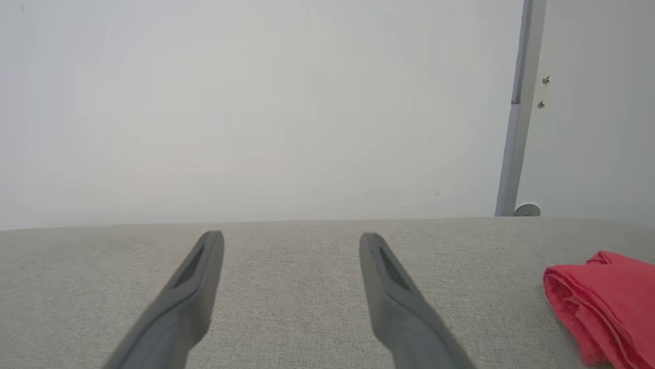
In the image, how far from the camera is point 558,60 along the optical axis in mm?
552

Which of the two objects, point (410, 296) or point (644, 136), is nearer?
point (410, 296)

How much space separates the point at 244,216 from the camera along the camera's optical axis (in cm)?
64.8

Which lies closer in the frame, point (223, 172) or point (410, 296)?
point (410, 296)

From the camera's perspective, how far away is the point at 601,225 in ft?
1.366

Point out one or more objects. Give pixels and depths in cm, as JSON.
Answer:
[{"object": "garment", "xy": [644, 321], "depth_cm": 22.6}]

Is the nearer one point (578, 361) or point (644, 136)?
point (578, 361)

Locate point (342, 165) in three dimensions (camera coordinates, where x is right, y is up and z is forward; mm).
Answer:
(26, 33, 604)

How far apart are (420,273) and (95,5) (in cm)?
59.6

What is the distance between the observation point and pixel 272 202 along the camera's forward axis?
0.636 meters

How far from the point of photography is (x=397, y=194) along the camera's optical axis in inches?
24.58

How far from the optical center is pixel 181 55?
0.525m

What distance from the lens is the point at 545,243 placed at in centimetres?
37.6

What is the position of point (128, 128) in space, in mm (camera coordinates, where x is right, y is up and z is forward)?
(-351, 98, 569)

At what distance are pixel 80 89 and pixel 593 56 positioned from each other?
2.692 feet

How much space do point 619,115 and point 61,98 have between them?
3.038ft

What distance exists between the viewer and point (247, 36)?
0.516 metres

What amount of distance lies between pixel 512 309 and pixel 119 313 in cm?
34.3
